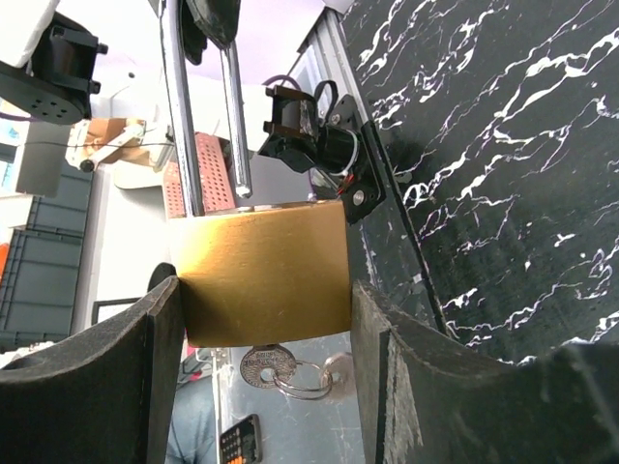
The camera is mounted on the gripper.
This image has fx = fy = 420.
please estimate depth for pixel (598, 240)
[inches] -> 12.5 in.
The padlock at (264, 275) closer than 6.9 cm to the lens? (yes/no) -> no
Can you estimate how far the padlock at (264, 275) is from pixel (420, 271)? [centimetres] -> Estimated: 34.9 cm.
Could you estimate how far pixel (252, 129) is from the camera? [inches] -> 19.2 in or so.
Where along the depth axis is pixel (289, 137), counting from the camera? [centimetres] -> 50.1 cm, roughly.
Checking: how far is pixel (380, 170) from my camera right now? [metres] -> Estimated at 0.540 m.
